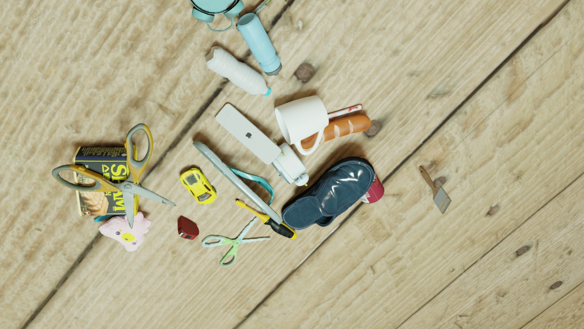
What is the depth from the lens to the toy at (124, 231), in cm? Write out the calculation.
Edge pixels: (109, 219), (143, 241)
Actual size parallel to the image plane ≈ 8.8 cm
Size in the image = √((143 - 109)² + (241 - 219)²) = 40 px
Focal length ≈ 420 px
Distance = focal length × actual size / size in the image = 420 × 8.8 / 40 = 92.4 cm
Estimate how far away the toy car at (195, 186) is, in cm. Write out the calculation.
Edge pixels: (186, 170), (211, 202)
Actual size parallel to the image plane ≈ 8.9 cm
Size in the image = √((211 - 186)² + (202 - 170)²) = 41 px
Distance = focal length × actual size / size in the image = 420 × 8.9 / 41 = 91.2 cm
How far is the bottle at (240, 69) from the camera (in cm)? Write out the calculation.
Edge pixels: (208, 53), (269, 94)
Actual size parallel to the image plane ≈ 13.8 cm
Size in the image = √((269 - 208)² + (94 - 53)²) = 73 px
Distance = focal length × actual size / size in the image = 420 × 13.8 / 73 = 79.4 cm
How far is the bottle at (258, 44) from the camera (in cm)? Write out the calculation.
Edge pixels: (243, 15), (275, 75)
Actual size parallel to the image plane ≈ 12.4 cm
Size in the image = √((275 - 243)² + (75 - 15)²) = 68 px
Distance = focal length × actual size / size in the image = 420 × 12.4 / 68 = 76.6 cm
